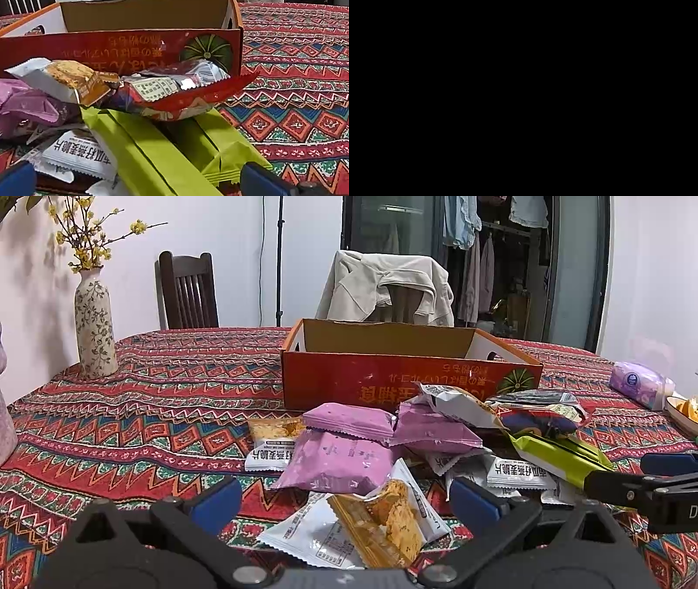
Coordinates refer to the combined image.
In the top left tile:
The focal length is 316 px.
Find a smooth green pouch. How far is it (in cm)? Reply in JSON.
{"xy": [172, 182], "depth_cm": 16.1}
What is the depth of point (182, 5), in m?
0.53
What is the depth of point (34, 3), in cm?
123.9
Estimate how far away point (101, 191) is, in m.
0.20
